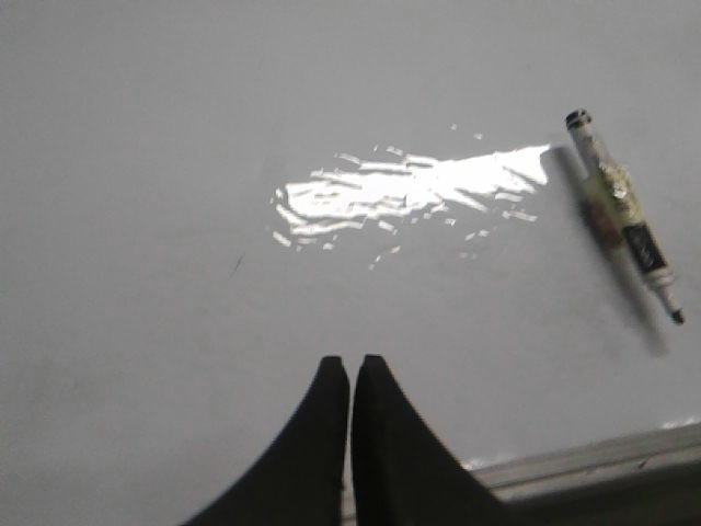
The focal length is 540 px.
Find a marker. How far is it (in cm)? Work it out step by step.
Position in the image: (617, 214)
Edge pixels: (572, 112), (652, 291)
Size in pixels = sqrt((652 - 572)^2 + (291 - 112)^2) = 196 px
Real size: about 11.3 cm
Distance = focal length * real size / size in pixels = 540 * 11.3 / 196 = 31.1 cm
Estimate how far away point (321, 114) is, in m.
0.344
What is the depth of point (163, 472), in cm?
25.2
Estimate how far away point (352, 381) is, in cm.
25.2
